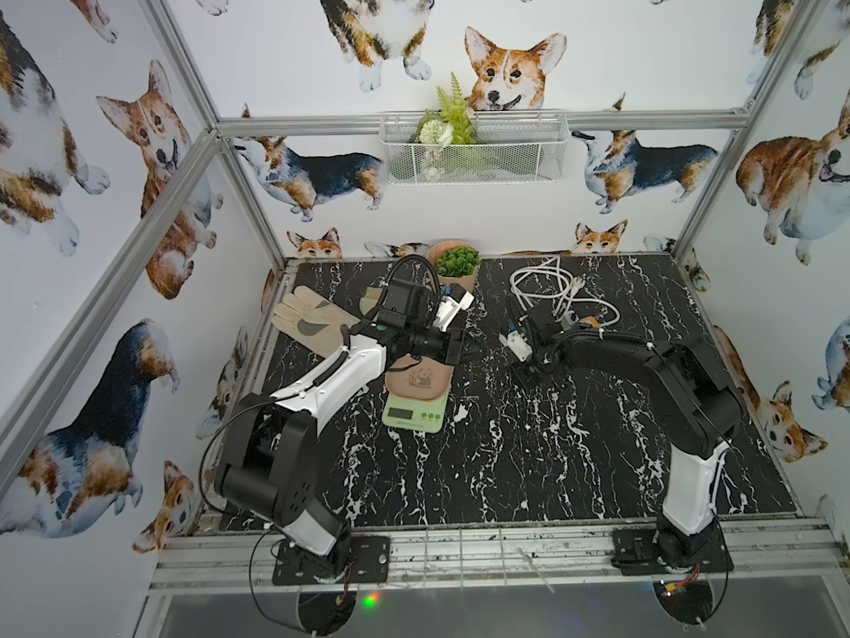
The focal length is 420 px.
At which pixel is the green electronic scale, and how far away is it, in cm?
(399, 412), 92.0 cm
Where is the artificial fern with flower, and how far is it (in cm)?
(451, 124), 83.4 cm
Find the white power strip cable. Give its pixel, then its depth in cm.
(547, 288), 117.3 cm
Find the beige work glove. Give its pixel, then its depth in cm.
(307, 317), 109.0 cm
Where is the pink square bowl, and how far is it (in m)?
(414, 377), 0.952 m
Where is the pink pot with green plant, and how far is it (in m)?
(454, 261), 1.044 m
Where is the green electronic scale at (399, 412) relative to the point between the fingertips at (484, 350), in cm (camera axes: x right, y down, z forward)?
-18.1, 15.0, 9.9
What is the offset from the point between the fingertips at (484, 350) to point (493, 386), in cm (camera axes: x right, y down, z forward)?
2.9, 10.4, 15.3
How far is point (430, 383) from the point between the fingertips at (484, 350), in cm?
19.2
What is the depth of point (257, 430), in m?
0.493
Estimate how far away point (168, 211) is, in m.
0.767
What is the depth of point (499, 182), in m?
0.935
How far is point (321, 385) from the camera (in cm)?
51.8
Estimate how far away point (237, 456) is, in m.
0.460
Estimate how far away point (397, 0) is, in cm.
78.4
